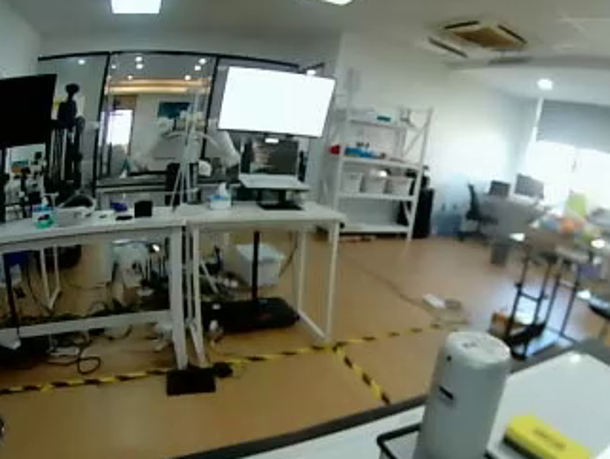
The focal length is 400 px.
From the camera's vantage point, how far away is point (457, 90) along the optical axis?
5.117m

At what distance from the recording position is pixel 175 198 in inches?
110.95

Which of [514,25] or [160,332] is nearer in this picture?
[160,332]

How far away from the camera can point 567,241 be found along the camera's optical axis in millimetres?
1892

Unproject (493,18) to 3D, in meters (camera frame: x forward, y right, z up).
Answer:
(3.178, 1.574, 2.122)

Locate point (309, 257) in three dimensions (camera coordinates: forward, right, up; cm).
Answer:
(395.1, 4.7, -26.7)

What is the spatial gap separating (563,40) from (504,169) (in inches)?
107.10

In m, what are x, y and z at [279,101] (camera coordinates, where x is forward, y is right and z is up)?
(2.171, -0.175, 0.708)

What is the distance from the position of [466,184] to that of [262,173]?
407.5cm

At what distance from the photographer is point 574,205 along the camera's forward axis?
79.37 inches

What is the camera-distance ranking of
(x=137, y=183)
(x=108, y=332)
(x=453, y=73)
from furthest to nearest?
(x=453, y=73)
(x=137, y=183)
(x=108, y=332)

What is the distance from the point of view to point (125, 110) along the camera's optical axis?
16.950ft

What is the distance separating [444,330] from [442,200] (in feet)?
10.830

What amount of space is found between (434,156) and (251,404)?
4.487m

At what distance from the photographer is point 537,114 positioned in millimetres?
5071

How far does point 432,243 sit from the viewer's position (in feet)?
16.334

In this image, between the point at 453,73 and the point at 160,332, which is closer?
the point at 160,332

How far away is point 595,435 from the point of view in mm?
376

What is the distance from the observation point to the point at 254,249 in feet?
8.075

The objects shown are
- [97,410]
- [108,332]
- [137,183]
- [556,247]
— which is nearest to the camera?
[97,410]

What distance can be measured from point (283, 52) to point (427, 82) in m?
2.067

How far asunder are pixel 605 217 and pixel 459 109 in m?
2.483

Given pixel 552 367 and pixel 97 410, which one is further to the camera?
pixel 97 410
